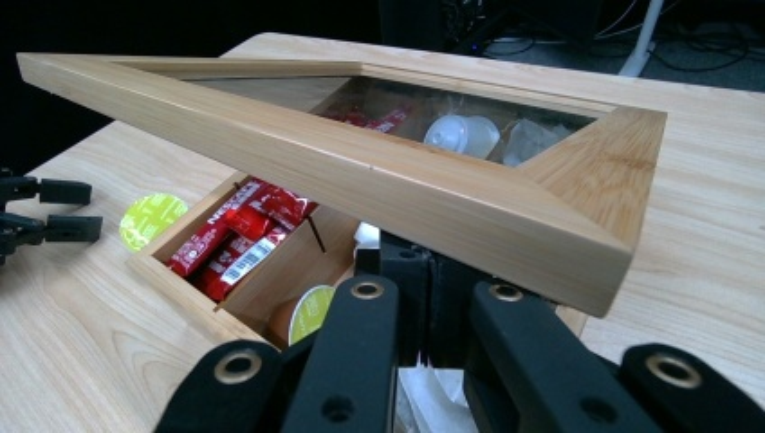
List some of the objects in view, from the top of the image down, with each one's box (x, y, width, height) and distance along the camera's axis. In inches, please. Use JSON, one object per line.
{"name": "red coffee stick packet", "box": [166, 179, 97, 99], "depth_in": 9.2}
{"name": "red coffee stick packet", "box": [254, 186, 64, 45], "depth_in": 8.9}
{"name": "red coffee stick packet", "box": [200, 226, 89, 75], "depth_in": 8.0}
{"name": "red coffee stick packet", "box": [193, 235, 61, 55], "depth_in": 9.9}

